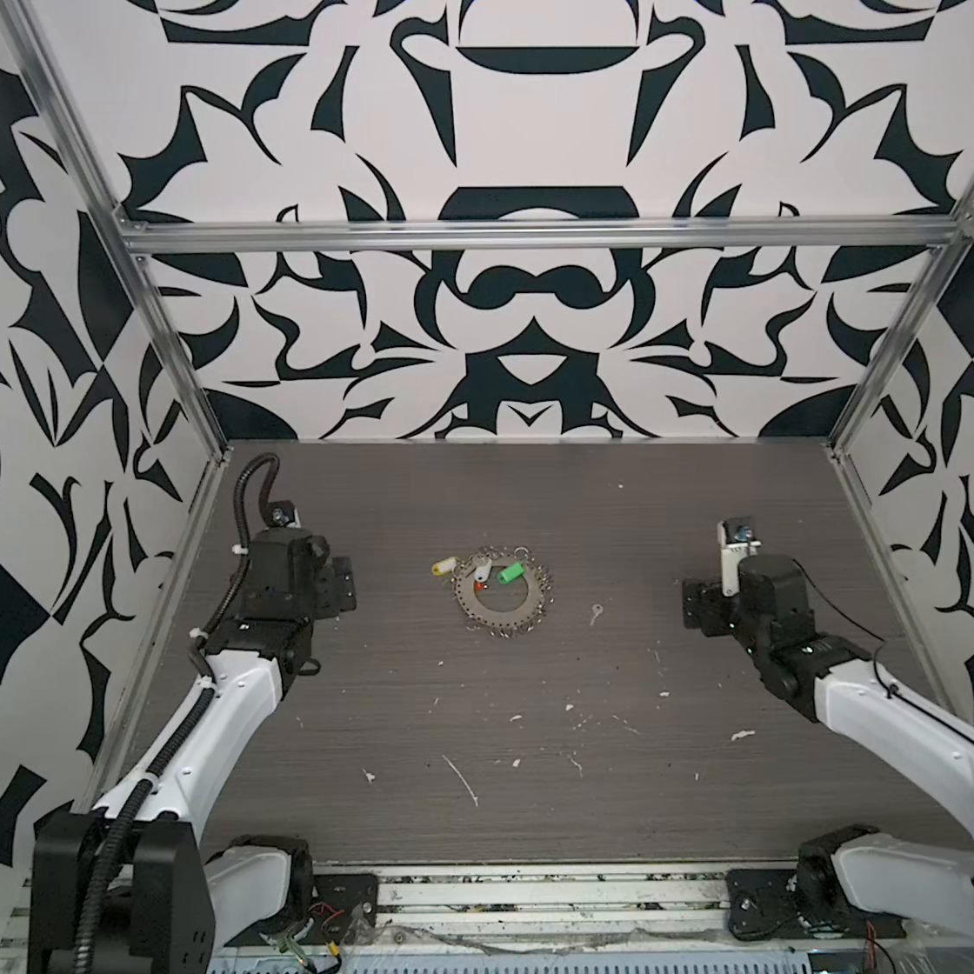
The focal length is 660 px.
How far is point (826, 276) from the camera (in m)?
1.024
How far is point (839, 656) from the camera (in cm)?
62.9
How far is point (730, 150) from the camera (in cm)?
87.7
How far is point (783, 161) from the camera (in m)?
0.886
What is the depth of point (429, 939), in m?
0.737
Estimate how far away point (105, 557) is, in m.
0.946
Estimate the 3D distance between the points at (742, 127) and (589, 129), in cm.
19.9
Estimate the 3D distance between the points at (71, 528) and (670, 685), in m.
0.843
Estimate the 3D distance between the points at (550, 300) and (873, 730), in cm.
76.2
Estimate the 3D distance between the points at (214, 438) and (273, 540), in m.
0.675
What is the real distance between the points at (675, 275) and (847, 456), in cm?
54.2
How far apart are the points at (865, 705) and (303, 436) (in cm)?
102.9
